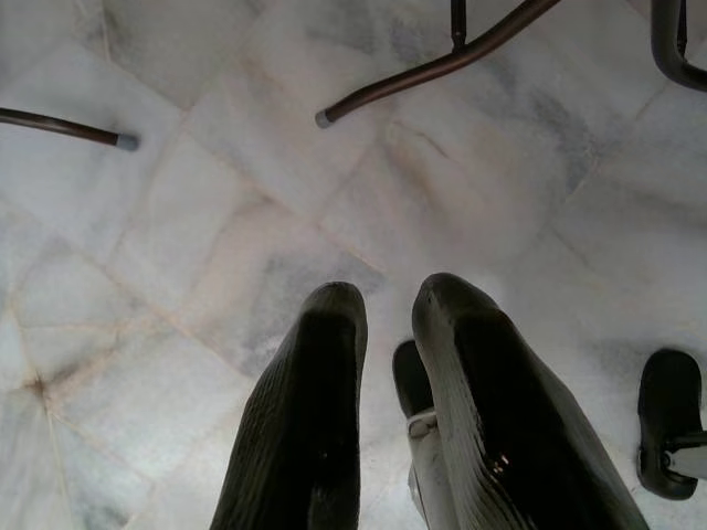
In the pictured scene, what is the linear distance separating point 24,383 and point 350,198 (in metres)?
0.600

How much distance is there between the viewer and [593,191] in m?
0.636

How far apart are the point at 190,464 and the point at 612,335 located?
2.110ft

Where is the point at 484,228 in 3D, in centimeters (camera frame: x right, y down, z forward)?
(18.1, -5.4, 64.7)

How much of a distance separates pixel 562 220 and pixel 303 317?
2.091ft

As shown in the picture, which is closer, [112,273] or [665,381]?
[665,381]

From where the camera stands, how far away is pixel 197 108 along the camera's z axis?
702mm

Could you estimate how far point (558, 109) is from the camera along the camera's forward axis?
2.123 ft

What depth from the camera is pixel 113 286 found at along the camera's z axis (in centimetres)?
70.1

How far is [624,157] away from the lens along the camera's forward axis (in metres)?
0.636

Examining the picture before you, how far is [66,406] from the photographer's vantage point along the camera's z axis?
69.9cm

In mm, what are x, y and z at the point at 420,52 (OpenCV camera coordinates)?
(91, -319, 666)

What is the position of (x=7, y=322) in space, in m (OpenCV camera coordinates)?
(-0.572, 0.094, 0.719)

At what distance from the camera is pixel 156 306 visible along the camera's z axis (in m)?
0.691

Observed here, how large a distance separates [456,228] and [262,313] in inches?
12.37

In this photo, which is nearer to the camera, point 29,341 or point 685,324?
point 685,324

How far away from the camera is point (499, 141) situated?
65.1cm

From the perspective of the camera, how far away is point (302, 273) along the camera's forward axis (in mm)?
667

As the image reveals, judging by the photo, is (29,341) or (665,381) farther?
(29,341)

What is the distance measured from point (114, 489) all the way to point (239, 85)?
65.7 centimetres

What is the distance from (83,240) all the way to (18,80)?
328 mm
